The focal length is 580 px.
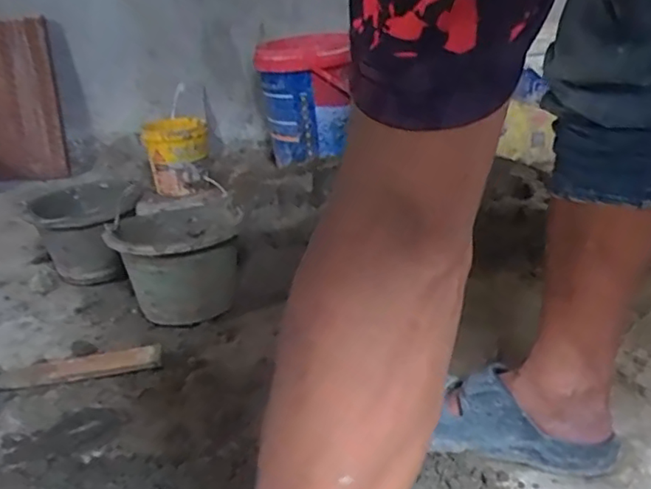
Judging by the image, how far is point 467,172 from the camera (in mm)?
245

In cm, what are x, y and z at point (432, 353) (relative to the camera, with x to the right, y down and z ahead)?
(5.1, 5.2, 27.6)

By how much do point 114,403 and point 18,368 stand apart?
0.603 ft

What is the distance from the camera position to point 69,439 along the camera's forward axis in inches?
28.36

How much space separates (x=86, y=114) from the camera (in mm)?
2028

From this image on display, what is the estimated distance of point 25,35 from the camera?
184.1cm

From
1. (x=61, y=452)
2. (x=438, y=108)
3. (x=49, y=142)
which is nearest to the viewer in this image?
(x=438, y=108)

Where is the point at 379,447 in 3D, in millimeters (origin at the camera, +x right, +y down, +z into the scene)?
(25, 92, 265)

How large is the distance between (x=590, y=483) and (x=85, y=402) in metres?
0.622

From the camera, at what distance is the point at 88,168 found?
1967 millimetres

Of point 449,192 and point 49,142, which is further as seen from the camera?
point 49,142

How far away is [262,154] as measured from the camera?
6.793ft

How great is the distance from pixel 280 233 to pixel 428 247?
1013 millimetres

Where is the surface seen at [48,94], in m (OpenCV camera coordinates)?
(-0.969, -0.525, 2.035)

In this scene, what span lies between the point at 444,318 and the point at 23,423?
68.9 cm

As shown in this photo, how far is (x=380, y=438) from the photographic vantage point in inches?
10.43

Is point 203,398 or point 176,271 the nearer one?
point 203,398

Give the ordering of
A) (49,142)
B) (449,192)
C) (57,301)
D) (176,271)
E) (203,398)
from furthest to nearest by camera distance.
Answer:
(49,142) > (57,301) > (176,271) > (203,398) > (449,192)

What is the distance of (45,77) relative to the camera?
78.76 inches

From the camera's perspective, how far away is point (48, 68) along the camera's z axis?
199.6cm

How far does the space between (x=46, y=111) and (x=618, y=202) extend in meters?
2.013

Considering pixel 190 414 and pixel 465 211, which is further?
pixel 190 414

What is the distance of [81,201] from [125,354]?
18.09 inches
